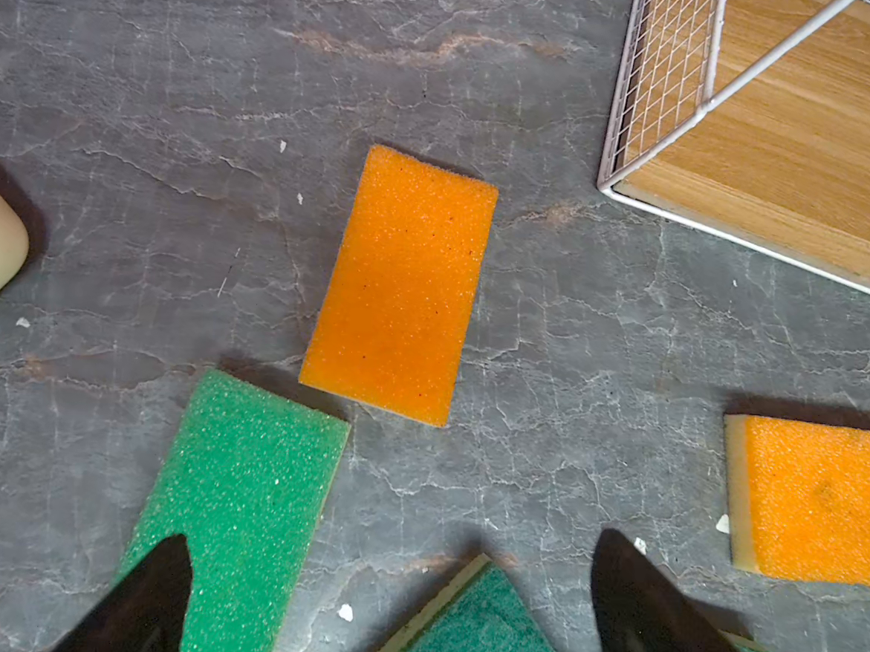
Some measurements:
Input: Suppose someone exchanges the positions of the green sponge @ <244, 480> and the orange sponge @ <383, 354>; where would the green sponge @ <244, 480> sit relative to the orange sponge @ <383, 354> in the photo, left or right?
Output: Right.
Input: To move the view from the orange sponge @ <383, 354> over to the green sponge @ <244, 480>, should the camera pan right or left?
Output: Left.
